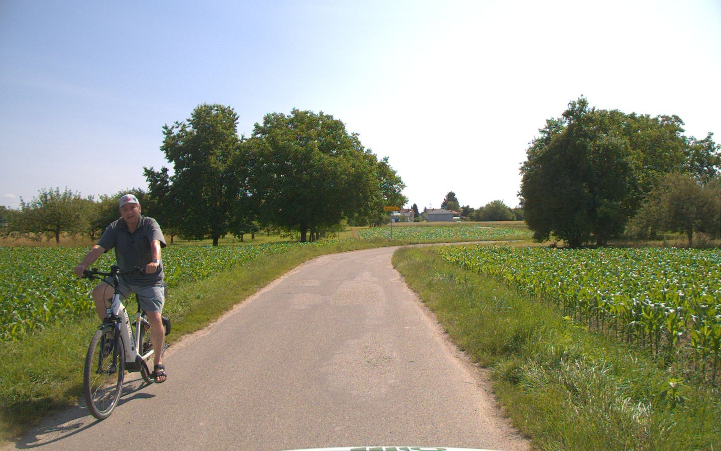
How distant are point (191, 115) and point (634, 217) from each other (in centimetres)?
4249

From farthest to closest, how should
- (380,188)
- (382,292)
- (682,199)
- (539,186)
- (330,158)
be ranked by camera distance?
(330,158)
(380,188)
(539,186)
(682,199)
(382,292)

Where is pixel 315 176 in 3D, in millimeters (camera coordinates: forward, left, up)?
(53322, 4516, 3820)

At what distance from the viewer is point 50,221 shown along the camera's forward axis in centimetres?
5765

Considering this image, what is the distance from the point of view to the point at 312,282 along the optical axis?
16.5 metres

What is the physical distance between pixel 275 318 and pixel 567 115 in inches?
1467

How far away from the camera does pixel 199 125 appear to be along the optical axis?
197ft

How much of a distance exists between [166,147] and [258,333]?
2127 inches

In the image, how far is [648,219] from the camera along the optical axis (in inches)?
1473

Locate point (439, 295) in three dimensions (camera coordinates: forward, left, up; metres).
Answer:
(11.76, -1.42, -1.37)

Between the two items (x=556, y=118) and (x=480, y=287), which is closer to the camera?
(x=480, y=287)

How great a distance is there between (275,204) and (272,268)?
35790 mm

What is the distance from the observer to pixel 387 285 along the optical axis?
15.3m

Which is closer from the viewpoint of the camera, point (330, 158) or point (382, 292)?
point (382, 292)

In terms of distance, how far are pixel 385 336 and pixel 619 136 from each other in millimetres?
38281

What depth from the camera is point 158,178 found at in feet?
193

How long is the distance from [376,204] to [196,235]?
16.9 m

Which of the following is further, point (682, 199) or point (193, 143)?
point (193, 143)

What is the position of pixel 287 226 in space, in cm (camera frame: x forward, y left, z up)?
(5594, 731, -44)

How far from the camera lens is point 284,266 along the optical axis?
21.4 metres

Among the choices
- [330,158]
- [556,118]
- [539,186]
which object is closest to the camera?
[539,186]

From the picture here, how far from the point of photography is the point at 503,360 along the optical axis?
6.53 metres

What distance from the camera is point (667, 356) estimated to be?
7333 mm
